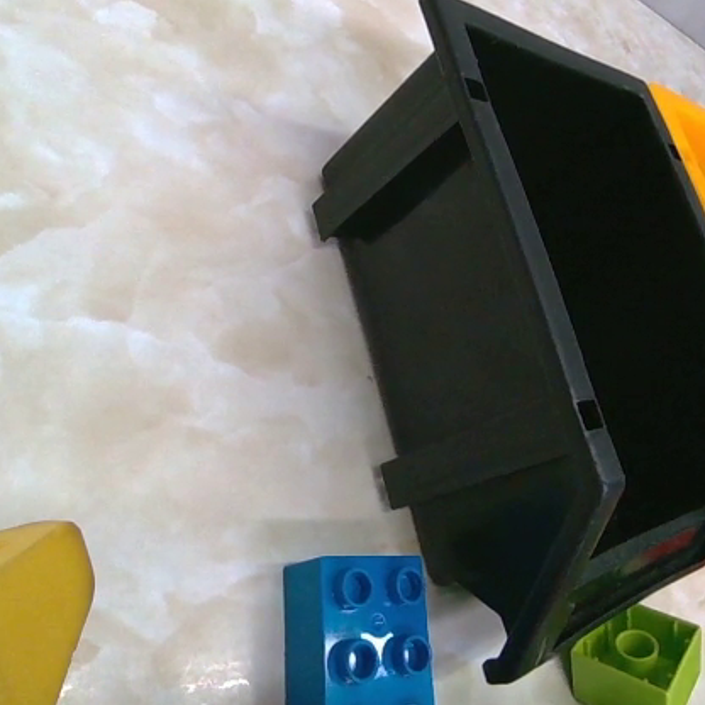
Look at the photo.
Which side edge of the image is the blue two-by-two brick at [360, 643] not nearer to than the lime green single-stud brick at [639, 651], left or right?
right
The lime green single-stud brick at [639, 651] gets reached by a sideways scan starting at the image centre if the scan goes which way, right or left?
right
